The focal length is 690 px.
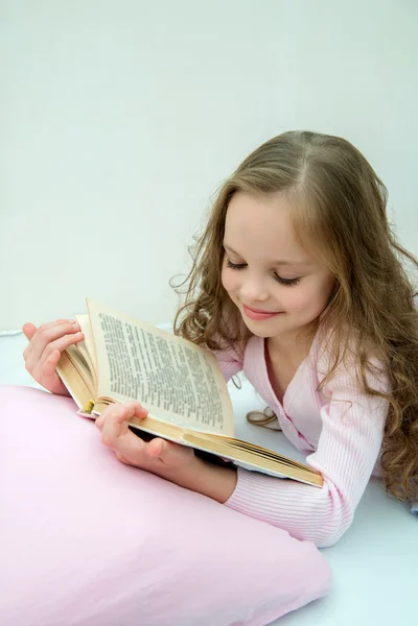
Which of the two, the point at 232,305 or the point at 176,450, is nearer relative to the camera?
the point at 176,450

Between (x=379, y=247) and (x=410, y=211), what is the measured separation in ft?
3.69

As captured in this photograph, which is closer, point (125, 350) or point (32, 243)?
point (125, 350)

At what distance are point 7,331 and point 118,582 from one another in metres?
1.00

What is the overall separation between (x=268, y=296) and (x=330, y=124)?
3.99ft

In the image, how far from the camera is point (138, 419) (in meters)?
0.73

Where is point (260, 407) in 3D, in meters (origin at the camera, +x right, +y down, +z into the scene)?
(0.10, 0.17, 1.27)

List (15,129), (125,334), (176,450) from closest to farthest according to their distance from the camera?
(176,450)
(125,334)
(15,129)

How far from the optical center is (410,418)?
0.95m

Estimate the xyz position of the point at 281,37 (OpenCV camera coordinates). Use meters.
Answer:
(0.20, -0.75, 1.89)

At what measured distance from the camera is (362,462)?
0.86m

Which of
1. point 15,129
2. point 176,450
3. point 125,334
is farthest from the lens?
point 15,129

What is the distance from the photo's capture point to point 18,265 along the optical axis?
1.74 meters

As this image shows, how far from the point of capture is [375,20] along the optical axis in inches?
75.0

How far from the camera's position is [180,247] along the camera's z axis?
1839 mm

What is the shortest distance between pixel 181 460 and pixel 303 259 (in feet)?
0.93

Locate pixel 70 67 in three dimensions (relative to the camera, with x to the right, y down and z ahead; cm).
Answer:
(-35, -62, 173)

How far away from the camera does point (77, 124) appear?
1762 mm

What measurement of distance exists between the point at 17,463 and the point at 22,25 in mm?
1266

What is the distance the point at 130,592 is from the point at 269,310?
1.24 feet

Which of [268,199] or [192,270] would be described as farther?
[192,270]

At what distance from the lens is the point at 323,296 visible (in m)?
0.90

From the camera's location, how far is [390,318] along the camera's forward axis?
3.02 feet
